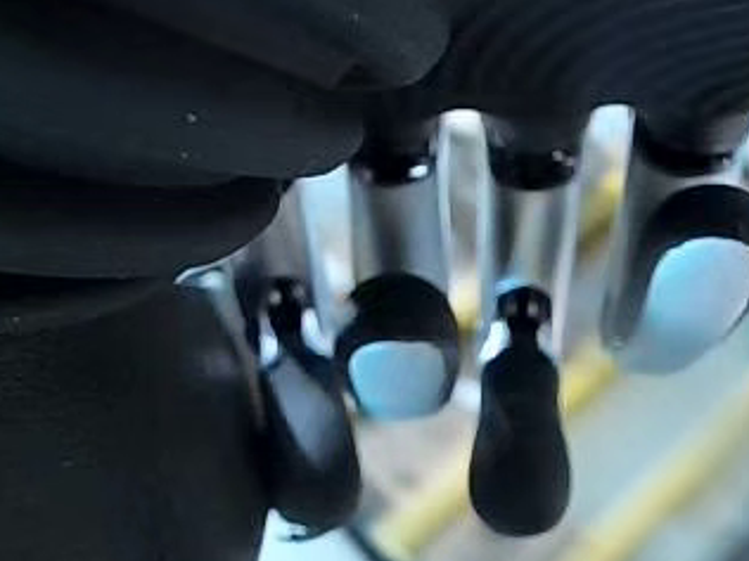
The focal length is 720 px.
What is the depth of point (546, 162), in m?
0.112
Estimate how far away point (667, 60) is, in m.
0.082
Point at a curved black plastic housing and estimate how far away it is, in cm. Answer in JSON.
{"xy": [399, 344], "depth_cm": 11.3}
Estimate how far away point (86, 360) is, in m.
0.081
